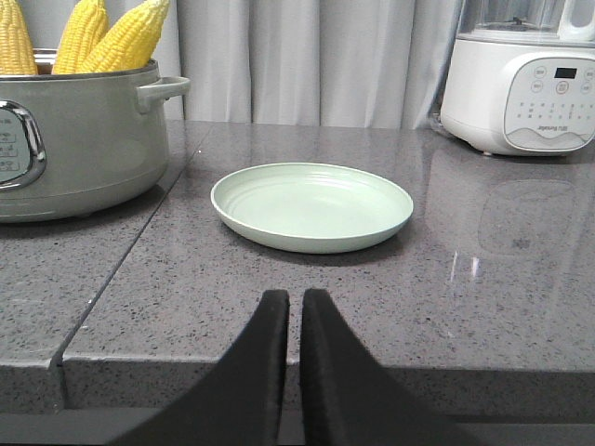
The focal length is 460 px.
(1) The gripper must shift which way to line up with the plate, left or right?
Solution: Right, I think.
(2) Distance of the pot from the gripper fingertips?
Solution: Around 13.4 inches to the pot.
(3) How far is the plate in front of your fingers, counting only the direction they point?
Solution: 13.6 inches from the fingertips.
